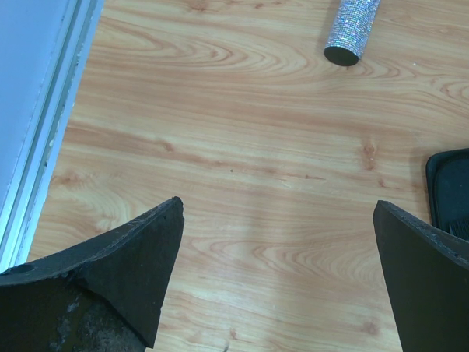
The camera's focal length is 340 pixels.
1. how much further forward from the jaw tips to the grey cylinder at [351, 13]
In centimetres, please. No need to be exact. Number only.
26
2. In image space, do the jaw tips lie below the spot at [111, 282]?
no
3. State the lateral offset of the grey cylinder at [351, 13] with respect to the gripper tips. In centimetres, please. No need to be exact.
7 right
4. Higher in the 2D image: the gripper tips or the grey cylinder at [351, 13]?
the grey cylinder at [351, 13]
